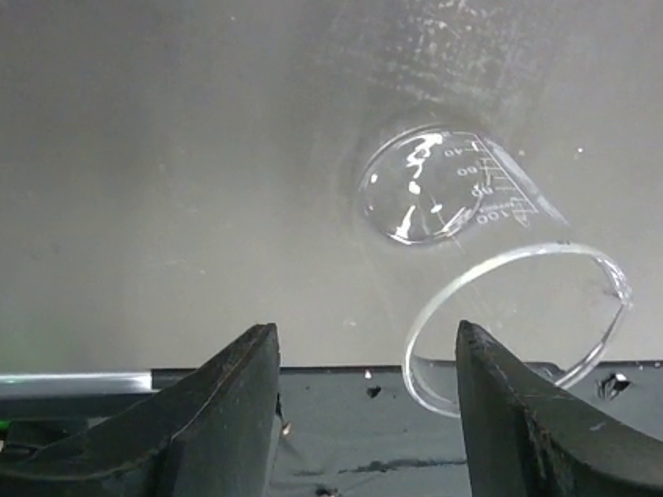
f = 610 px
(1) What's the camera depth reading for the point at (428,63)?
A) 11.0 cm
B) 27.1 cm
C) 17.2 cm
Solution: C) 17.2 cm
(2) Please give distance of the point at (66,71) from the point at (351,71).
A) 7.3 cm
B) 4.0 cm
Solution: A) 7.3 cm
(3) From the point at (428,63), how far is the point at (226,91)?
A) 5.7 cm
B) 11.8 cm
Solution: A) 5.7 cm
(4) Tell me the distance from the camera to the point at (226,91).
A) 34.0 cm
B) 16.6 cm
C) 69.5 cm
D) 142.2 cm
Solution: B) 16.6 cm
(5) how far away is the point at (480,477) from the camera in this shot
A) 24.5 cm
B) 5.3 cm
C) 11.4 cm
Solution: C) 11.4 cm
(6) Tell me which of the point at (347,264) and the point at (66,71) is more distant from the lens.
A) the point at (347,264)
B) the point at (66,71)
Solution: A) the point at (347,264)
(7) At what distance from the camera does the point at (85,163) appear?
A) 34.9 cm
B) 146.1 cm
C) 17.1 cm
D) 71.4 cm
Solution: C) 17.1 cm
